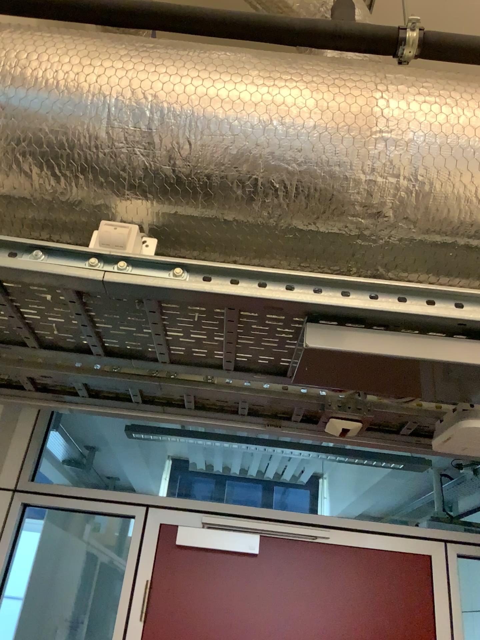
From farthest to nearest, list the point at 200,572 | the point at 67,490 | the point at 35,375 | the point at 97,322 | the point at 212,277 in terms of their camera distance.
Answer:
the point at 67,490
the point at 200,572
the point at 35,375
the point at 97,322
the point at 212,277

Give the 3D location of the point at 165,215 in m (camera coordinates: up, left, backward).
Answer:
(0.20, 0.15, -1.06)

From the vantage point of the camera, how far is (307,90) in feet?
3.29

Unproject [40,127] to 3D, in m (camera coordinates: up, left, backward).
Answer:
(0.35, 0.37, -0.99)

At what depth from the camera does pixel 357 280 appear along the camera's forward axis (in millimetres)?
968

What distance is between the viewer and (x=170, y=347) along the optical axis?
116cm

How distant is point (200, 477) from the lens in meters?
2.35

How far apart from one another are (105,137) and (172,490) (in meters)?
1.76

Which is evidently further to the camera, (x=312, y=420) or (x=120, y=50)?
(x=312, y=420)

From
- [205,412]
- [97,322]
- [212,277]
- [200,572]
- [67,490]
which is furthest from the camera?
[67,490]

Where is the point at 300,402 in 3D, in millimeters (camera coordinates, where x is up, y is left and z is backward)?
(-222, -152, -1328)

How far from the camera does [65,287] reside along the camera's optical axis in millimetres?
974

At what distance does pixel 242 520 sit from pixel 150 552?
0.33 metres

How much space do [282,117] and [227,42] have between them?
0.84ft

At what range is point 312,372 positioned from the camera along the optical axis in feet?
3.36

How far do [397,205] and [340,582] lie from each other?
1346 mm

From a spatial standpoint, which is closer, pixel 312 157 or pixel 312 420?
pixel 312 157

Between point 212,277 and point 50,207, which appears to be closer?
point 212,277

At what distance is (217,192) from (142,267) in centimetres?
20

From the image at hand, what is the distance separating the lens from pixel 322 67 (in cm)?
107

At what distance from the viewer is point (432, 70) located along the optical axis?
1.10m

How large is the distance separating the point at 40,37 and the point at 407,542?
183 cm

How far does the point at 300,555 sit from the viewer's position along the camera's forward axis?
5.93 feet
